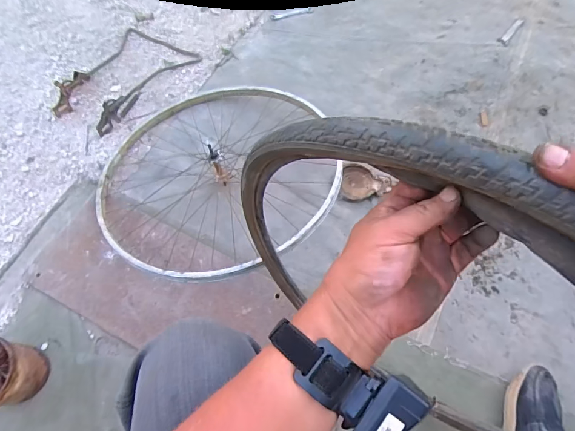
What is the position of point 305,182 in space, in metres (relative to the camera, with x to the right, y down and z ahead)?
(0.045, -0.083, 0.922)

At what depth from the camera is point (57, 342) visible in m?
0.761

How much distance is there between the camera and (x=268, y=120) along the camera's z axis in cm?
99.8

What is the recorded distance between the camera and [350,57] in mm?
1145

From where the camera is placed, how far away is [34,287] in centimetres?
79.7

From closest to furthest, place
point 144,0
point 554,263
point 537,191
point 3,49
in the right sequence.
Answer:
point 537,191 → point 554,263 → point 3,49 → point 144,0

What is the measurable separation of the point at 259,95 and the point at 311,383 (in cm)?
89.8

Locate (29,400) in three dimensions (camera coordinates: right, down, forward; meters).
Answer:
(-0.519, 0.373, 0.725)

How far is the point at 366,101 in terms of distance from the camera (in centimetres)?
106.9

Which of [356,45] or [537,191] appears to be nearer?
[537,191]

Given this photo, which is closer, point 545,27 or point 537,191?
point 537,191

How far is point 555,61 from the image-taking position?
3.798 feet

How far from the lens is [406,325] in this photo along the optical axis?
273 mm

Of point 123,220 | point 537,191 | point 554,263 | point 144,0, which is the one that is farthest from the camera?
point 144,0

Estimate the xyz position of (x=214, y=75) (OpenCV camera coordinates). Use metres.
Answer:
(-0.216, -0.415, 1.080)

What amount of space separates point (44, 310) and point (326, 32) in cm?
109.8

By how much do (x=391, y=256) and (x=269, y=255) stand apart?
0.423m

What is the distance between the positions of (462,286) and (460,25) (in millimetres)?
879

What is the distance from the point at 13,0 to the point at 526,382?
1.672 metres

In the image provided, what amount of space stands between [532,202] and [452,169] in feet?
0.161

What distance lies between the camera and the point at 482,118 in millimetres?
1042

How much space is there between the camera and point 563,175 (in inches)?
8.18
